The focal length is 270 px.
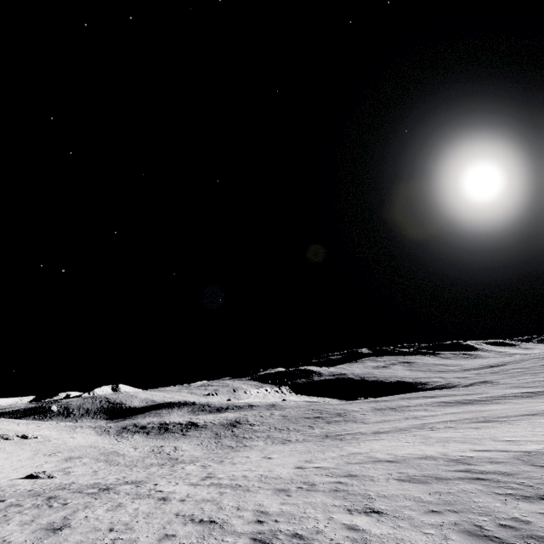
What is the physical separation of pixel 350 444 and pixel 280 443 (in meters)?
13.0

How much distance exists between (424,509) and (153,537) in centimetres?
635

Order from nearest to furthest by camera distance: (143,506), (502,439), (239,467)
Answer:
1. (143,506)
2. (502,439)
3. (239,467)

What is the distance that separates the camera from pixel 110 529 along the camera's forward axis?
693 centimetres

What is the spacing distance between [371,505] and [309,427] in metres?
38.1

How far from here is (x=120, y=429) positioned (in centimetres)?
5325

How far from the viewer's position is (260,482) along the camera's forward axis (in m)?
10.8

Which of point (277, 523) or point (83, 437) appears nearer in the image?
point (277, 523)

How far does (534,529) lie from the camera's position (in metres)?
5.17

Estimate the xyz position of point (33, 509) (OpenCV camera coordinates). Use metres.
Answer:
(-8.33, 8.30, 9.50)

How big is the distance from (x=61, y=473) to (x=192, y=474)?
14799 millimetres

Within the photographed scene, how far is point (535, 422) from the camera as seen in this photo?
17.3 metres

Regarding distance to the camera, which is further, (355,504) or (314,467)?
(314,467)

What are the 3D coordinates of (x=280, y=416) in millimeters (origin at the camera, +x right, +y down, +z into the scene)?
(1621, 28918, 54594)

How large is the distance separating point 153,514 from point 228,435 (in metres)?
38.4

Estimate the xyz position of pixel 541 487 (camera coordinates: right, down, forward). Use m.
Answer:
(6.91, 5.54, 6.99)

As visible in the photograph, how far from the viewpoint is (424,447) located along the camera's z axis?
14.4 m

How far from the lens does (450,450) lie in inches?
496

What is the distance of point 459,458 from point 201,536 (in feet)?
34.0

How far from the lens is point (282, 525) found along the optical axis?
245 inches

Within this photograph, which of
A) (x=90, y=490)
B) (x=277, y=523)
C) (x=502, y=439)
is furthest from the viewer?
(x=502, y=439)

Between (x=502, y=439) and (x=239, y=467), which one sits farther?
(x=239, y=467)

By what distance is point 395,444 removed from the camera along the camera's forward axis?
16.9 meters
